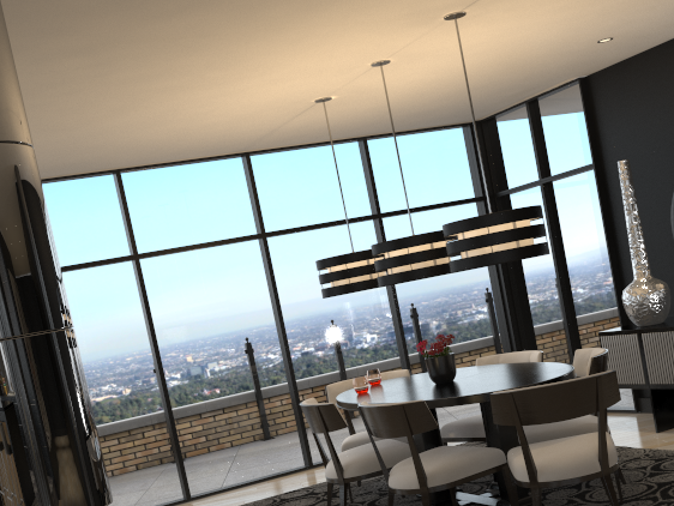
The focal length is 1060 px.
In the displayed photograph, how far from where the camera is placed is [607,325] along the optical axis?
8757 millimetres

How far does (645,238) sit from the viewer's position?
821cm

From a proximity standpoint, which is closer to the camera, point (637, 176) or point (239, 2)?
point (239, 2)

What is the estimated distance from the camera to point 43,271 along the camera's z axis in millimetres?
3384

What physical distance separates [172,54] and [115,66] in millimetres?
287

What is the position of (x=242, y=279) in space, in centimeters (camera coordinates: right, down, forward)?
(-79, 23, 899)

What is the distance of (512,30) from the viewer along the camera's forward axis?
6.41m

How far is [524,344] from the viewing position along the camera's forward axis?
32.3 ft

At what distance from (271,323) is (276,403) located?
686mm

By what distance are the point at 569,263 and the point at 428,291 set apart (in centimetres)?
131

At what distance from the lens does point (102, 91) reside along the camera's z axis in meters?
5.92

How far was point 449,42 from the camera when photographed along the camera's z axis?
6395mm

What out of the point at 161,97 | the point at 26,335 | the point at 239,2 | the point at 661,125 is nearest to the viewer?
the point at 26,335

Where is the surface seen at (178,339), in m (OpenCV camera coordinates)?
(-1.30, 0.72, 8.72)

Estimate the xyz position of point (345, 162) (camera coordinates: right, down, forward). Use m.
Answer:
(0.08, -0.78, 9.48)

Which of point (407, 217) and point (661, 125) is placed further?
point (407, 217)

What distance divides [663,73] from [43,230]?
5605 mm

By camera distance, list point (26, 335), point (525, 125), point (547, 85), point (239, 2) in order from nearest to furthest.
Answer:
point (26, 335)
point (239, 2)
point (547, 85)
point (525, 125)

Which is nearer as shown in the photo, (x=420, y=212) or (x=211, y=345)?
(x=211, y=345)

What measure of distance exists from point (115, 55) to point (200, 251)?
12.3 ft

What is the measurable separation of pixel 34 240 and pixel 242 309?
561 cm

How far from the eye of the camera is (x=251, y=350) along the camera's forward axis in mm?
8949

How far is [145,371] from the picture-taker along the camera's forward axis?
28.2 ft
